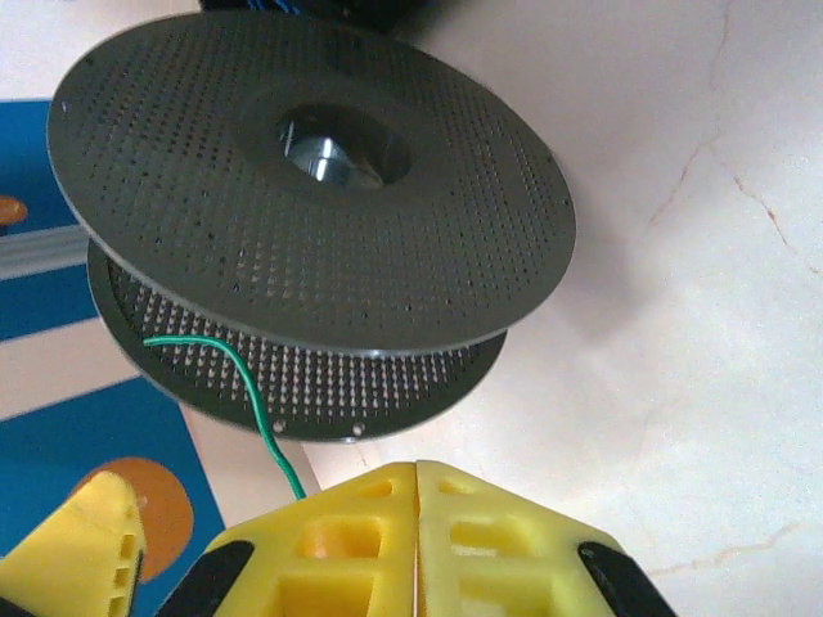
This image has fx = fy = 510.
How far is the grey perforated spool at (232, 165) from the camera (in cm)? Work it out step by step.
True size ≈ 18.3 cm
Endpoints: (50, 118), (569, 252)
Apparent size = √((569 − 50)² + (252 − 118)²) = 536 px
Distance from the camera = focal length × true size ÷ apparent size = 510 × 18.3 ÷ 536 = 17.4 cm
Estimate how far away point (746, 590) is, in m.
0.222
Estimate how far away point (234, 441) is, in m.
0.758
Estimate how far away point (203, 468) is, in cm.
72.6
